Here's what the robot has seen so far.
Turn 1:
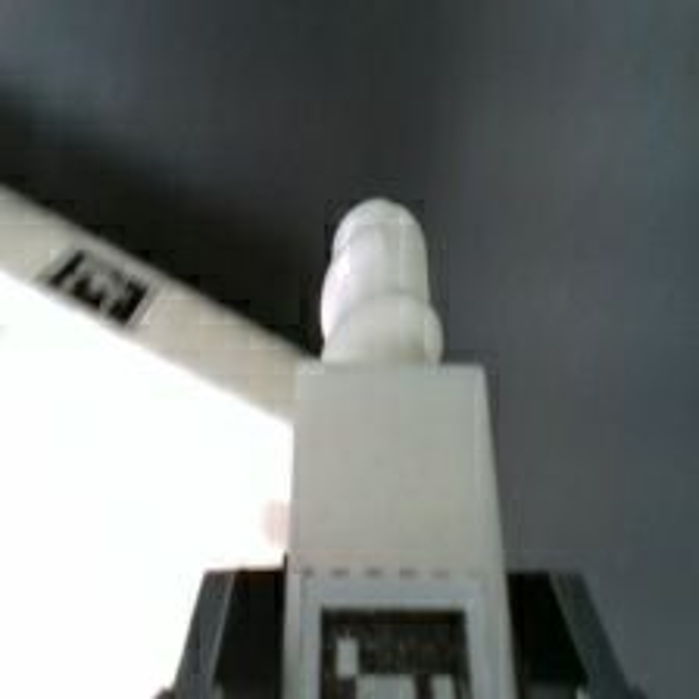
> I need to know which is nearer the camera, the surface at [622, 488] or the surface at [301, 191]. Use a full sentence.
Of the surface at [622, 488] and the surface at [301, 191], the camera is closer to the surface at [301, 191].
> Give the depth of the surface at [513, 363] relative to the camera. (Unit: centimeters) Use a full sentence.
In camera coordinates, the surface at [513, 363] has a depth of 16.2 cm.
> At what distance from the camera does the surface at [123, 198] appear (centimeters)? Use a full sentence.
From where the picture was taken, the surface at [123, 198] is about 14.6 cm away.
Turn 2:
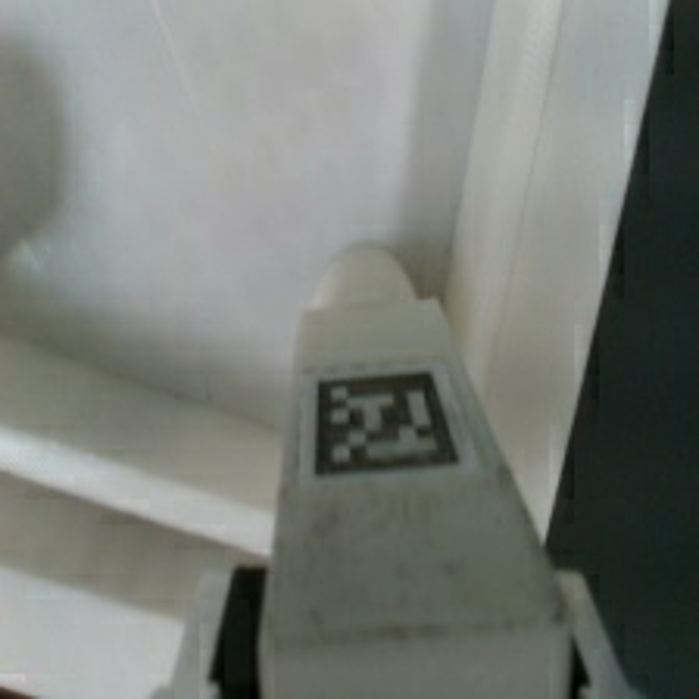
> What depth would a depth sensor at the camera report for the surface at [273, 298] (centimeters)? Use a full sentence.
The depth at the surface at [273, 298] is 13.1 cm.
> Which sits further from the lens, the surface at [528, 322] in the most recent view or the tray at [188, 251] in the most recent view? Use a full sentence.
Of the tray at [188, 251] in the most recent view and the surface at [528, 322] in the most recent view, the one with the larger depth is the tray at [188, 251] in the most recent view.
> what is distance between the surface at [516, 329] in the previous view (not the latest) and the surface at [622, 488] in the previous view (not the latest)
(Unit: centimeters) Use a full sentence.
The surface at [622, 488] in the previous view (not the latest) lies at a distance from the surface at [516, 329] in the previous view (not the latest) of about 5.4 cm.
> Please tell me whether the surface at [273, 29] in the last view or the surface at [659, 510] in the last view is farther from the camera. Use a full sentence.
Between the surface at [273, 29] in the last view and the surface at [659, 510] in the last view, the one lying at greater depth is the surface at [659, 510] in the last view.
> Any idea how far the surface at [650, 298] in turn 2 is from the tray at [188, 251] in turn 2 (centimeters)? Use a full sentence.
Taking depth into account, the surface at [650, 298] in turn 2 and the tray at [188, 251] in turn 2 are 12.6 cm apart.
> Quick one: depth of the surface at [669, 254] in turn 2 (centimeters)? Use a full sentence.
The estimated depth of the surface at [669, 254] in turn 2 from the camera is 13.5 cm.
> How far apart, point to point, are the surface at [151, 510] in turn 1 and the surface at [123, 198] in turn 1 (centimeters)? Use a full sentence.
The distance separating the surface at [151, 510] in turn 1 and the surface at [123, 198] in turn 1 is roughly 5.8 cm.
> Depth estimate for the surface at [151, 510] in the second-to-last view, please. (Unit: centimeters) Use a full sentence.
The surface at [151, 510] in the second-to-last view has a depth from the camera of 16.3 cm.
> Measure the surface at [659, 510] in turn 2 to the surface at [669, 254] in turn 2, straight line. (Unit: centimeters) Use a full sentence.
As the crow flies, the surface at [659, 510] in turn 2 to the surface at [669, 254] in turn 2 is 4.5 cm.
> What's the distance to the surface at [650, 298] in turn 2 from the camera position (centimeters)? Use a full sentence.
The surface at [650, 298] in turn 2 sits 13.7 cm from the camera.
